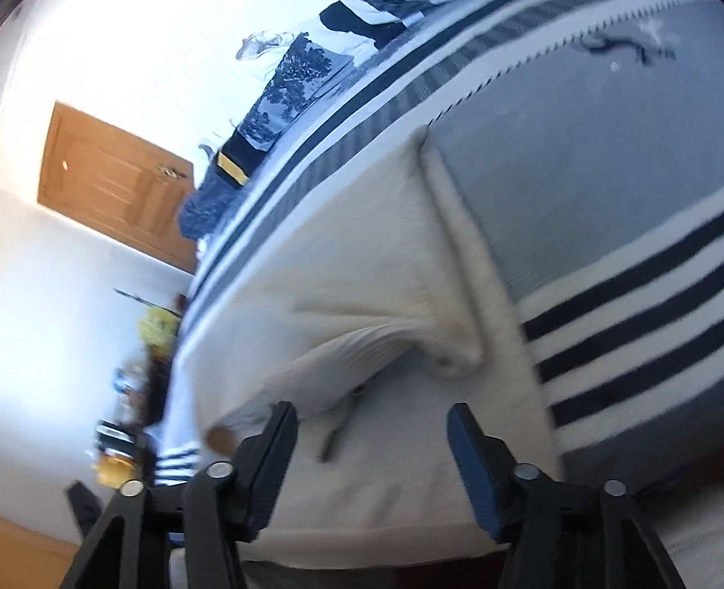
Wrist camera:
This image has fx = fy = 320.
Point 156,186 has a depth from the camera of 184.4 centimeters.
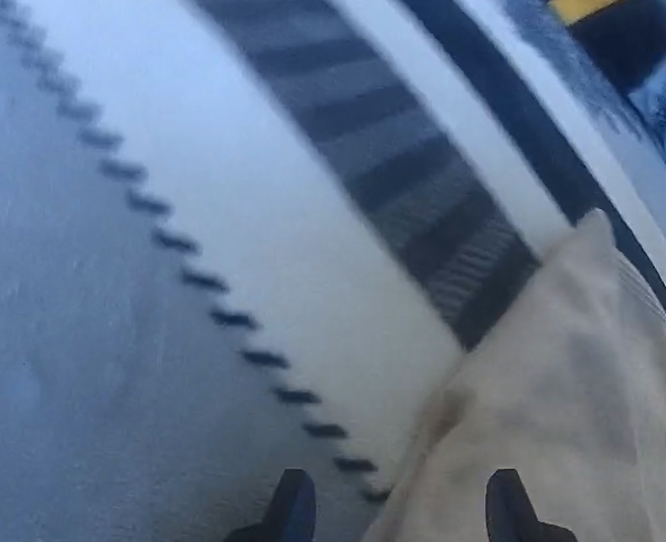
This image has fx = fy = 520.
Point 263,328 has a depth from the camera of 14.0 centimeters.
